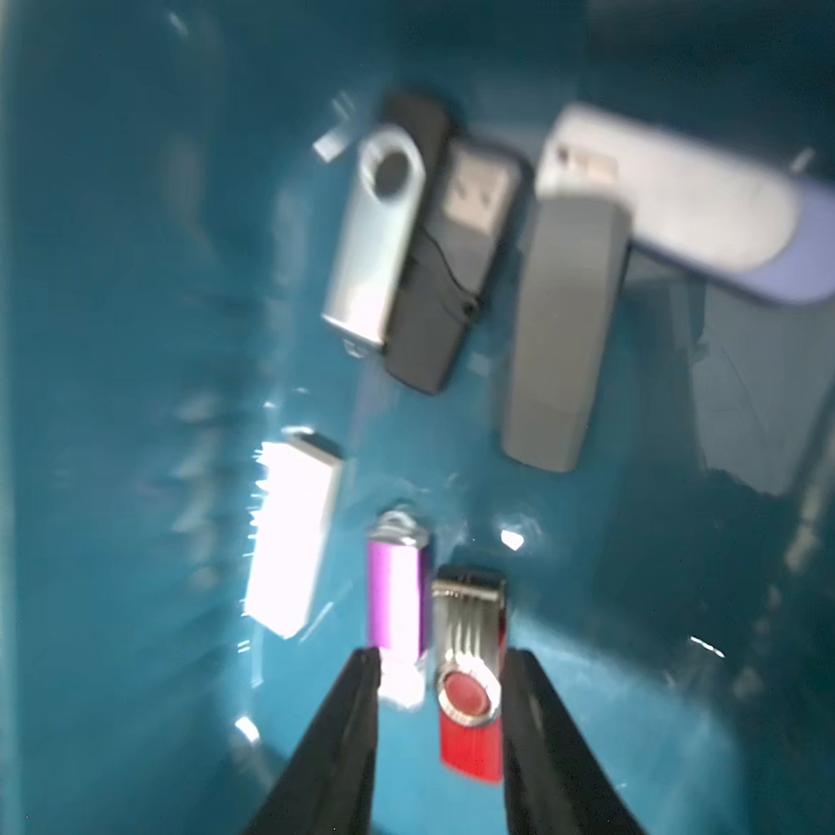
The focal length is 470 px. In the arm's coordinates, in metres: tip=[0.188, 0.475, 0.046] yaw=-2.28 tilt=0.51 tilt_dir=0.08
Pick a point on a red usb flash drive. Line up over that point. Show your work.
Red usb flash drive: at (471, 694)
Where the gripper would land: (479, 619)
Gap right in the image ~ -0.002 m
Gap up in the image ~ -0.020 m
Image right, in the arm's axes = (cos(yaw), sin(yaw)) = (cos(-2.28), sin(-2.28)) = (-0.651, -0.759)
Image up, in the arm's axes = (-sin(yaw), cos(yaw)) = (0.759, -0.651)
Move = gap right * image right + gap up * image up = -0.002 * (-0.651, -0.759) + (-0.020) * (0.759, -0.651) = (-0.014, 0.015) m
Goal = tip + move = (0.188, 0.475) + (-0.014, 0.015) = (0.174, 0.490) m
Length of the move = sqrt((-0.014)**2 + 0.015**2) = 0.021 m
Lined up before moving (within 0.02 m)? 0.021 >= 0.02, so no
